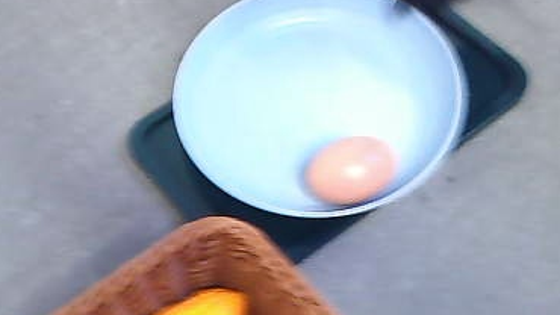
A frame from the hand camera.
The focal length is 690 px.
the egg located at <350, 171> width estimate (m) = 0.065
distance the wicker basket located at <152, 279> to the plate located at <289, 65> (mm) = 228
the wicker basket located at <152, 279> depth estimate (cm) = 41.8
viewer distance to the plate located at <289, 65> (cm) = 54.5
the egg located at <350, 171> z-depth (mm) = 471
